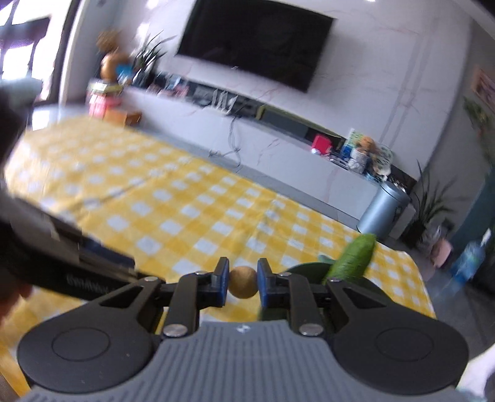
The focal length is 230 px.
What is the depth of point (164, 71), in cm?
189.8
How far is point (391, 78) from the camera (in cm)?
134.9
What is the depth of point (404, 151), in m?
1.560
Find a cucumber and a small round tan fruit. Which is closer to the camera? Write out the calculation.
Cucumber: pixel (352, 254), depth ≈ 22.9 cm
Small round tan fruit: pixel (243, 286), depth ≈ 12.9 cm
Comparison: 12.9 < 22.9
Closer: small round tan fruit
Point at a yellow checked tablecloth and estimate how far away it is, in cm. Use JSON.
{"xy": [173, 209], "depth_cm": 38.1}
